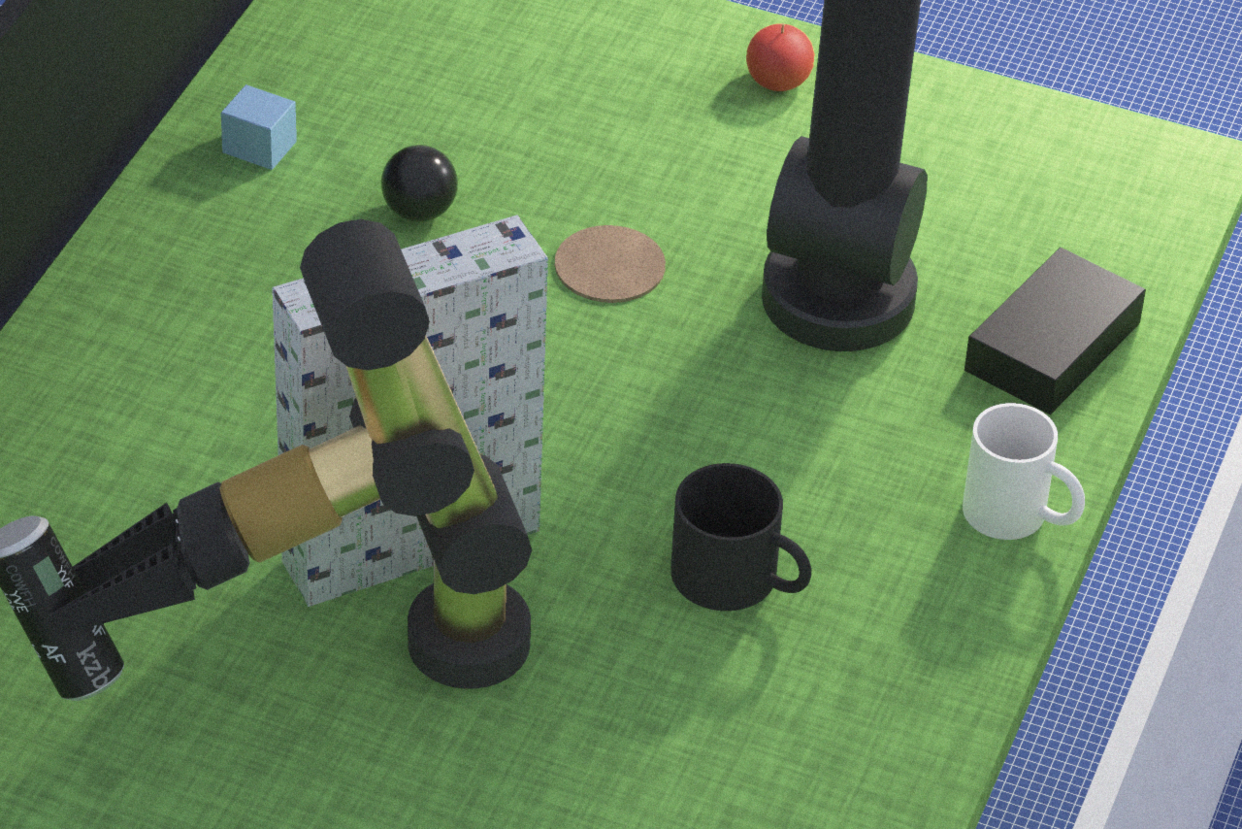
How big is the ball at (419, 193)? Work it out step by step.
Physical size ≈ 6.6 cm
Opposite edges: (419, 145), (419, 221)
Apparent size = 221 − 145 = 76 px
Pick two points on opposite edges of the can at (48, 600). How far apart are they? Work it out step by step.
Physical size ≈ 14.0 cm
Opposite edges: (8, 525), (98, 692)
Apparent size = √((98 − 8)² + (692 − 525)²) = 190 px
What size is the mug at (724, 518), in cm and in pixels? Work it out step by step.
Physical size ≈ 11.5 cm
Opposite edges: (709, 465), (751, 605)
Apparent size = √((751 − 709)² + (605 − 465)²) = 146 px
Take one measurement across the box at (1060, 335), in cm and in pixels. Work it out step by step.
Physical size ≈ 9.5 cm
Opposite edges: (1015, 291), (1095, 369)
Apparent size = √((1095 − 1015)² + (369 − 291)²) = 112 px
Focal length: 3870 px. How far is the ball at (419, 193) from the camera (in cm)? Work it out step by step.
Distance = focal length × physical size ÷ apparent size = 3870 × 6.6 ÷ 76 = 336.1 cm
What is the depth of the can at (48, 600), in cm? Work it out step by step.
Distance = focal length × physical size ÷ apparent size = 3870 × 14.0 ÷ 190 = 285.2 cm
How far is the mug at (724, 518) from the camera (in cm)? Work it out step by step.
Distance = focal length × physical size ÷ apparent size = 3870 × 11.5 ÷ 146 = 304.8 cm
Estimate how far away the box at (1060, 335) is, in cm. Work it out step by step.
Distance = focal length × physical size ÷ apparent size = 3870 × 9.5 ÷ 112 = 328.3 cm
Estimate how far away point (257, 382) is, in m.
3.220
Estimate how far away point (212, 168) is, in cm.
341.3
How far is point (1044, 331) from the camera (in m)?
3.240
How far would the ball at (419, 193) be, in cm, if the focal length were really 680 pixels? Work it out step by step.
Distance = focal length × physical size ÷ apparent size = 680 × 6.6 ÷ 76 = 59.1 cm
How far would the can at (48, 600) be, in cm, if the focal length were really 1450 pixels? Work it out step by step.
Distance = focal length × physical size ÷ apparent size = 1450 × 14.0 ÷ 190 = 106.8 cm
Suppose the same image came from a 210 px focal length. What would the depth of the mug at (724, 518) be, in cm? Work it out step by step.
Distance = focal length × physical size ÷ apparent size = 210 × 11.5 ÷ 146 = 16.5 cm
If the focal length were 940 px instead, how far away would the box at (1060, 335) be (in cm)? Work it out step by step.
Distance = focal length × physical size ÷ apparent size = 940 × 9.5 ÷ 112 = 79.7 cm
